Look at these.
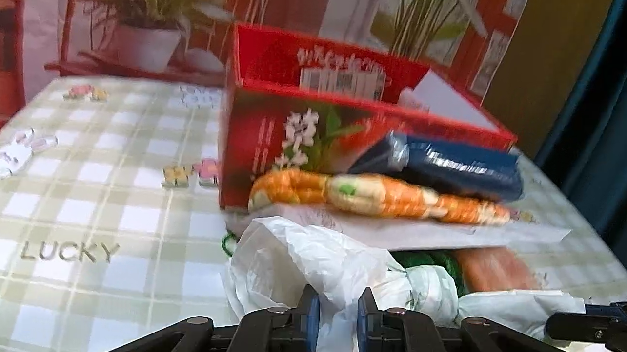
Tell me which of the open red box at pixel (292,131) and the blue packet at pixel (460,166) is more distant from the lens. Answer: the open red box
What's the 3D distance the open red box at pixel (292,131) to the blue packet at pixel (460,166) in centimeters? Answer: About 14.0 cm apart.
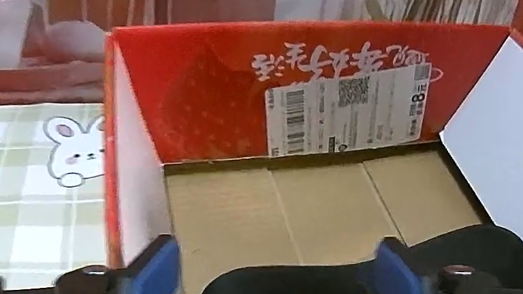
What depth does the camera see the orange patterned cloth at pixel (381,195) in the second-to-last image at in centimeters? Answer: Approximately 22.5 cm.
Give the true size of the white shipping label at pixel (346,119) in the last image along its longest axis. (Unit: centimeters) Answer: Looks like 13.0 cm.
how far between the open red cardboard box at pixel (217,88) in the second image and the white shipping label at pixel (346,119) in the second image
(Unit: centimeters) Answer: approx 10.5 cm
